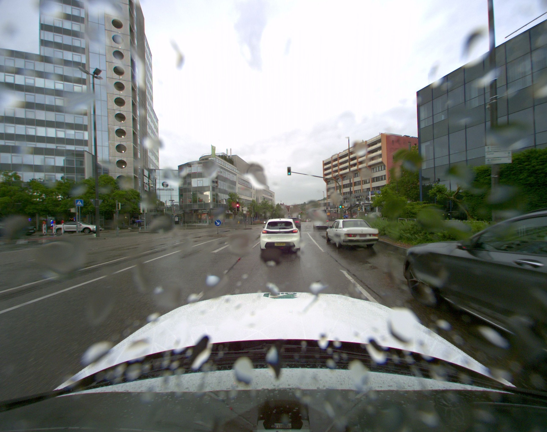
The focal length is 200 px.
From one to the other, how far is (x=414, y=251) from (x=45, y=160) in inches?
2518

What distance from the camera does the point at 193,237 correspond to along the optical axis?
16.3 m

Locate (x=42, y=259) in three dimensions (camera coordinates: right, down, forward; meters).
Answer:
(-8.99, 1.69, 7.84)

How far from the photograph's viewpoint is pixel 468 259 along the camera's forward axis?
2656mm

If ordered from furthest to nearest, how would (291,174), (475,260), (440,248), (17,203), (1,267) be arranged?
(17,203), (291,174), (1,267), (440,248), (475,260)

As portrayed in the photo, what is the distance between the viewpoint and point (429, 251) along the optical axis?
10.9ft

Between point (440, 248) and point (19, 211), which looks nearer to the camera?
point (440, 248)

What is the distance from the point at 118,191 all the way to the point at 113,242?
109 feet

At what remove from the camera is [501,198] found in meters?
9.62

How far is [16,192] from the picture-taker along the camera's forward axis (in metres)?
35.6

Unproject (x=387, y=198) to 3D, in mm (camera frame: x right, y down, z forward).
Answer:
(12960, -1855, 24056)

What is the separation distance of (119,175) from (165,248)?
4904 centimetres

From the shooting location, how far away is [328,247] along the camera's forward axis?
9.57m

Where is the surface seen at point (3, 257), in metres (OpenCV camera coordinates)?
(-11.21, 1.71, 8.39)

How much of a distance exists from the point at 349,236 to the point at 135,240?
13789 millimetres

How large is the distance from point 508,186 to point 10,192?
210ft

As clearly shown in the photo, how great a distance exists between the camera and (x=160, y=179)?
196 feet

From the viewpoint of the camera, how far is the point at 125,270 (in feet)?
19.4

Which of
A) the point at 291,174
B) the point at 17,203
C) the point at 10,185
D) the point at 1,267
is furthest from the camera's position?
the point at 17,203

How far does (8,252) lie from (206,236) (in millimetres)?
9793

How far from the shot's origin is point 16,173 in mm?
38065

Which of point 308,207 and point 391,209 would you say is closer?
point 308,207

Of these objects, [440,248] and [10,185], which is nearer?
[440,248]
